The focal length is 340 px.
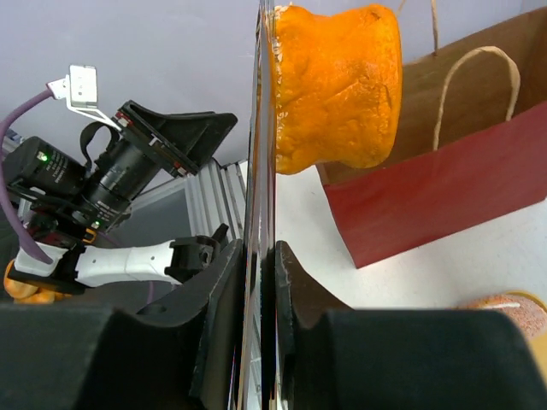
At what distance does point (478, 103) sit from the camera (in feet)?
1.58

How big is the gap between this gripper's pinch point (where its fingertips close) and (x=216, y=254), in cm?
43.2

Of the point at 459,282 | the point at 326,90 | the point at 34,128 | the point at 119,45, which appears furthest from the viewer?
the point at 34,128

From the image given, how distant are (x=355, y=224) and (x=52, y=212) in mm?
364

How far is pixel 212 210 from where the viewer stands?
75.9 centimetres

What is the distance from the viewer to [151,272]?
1.798ft

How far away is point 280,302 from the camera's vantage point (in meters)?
0.08

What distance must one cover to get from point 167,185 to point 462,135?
2.136ft

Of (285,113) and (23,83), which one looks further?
(23,83)

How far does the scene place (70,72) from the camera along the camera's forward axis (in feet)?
1.05

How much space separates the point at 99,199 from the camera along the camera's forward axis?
0.37 m

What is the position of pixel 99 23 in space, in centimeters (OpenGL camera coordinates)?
(-27.6, 29.5, -52.3)

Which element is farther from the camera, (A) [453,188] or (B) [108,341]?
(A) [453,188]

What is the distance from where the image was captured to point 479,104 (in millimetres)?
485

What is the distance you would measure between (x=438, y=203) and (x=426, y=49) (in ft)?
1.43

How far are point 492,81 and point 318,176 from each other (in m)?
0.34

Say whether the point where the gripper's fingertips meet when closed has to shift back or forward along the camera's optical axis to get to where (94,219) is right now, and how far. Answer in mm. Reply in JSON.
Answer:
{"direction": "forward", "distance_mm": 229}

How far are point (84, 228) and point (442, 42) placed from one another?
764 mm

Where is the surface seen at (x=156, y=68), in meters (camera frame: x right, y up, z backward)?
(-0.212, 0.256, -0.601)

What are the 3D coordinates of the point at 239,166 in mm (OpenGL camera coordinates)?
(-83, 105, -820)

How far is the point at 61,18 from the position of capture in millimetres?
508

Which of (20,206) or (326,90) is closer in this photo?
(326,90)

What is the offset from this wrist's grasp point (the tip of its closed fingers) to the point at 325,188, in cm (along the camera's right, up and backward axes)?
(6.3, 4.0, -21.8)

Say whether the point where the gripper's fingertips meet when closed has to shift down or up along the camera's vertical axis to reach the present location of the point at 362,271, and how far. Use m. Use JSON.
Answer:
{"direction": "down", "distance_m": 0.089}

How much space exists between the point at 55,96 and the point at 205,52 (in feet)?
1.04

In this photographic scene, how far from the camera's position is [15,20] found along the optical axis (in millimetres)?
499

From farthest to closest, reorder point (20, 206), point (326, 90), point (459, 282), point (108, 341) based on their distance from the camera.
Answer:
1. point (459, 282)
2. point (20, 206)
3. point (326, 90)
4. point (108, 341)
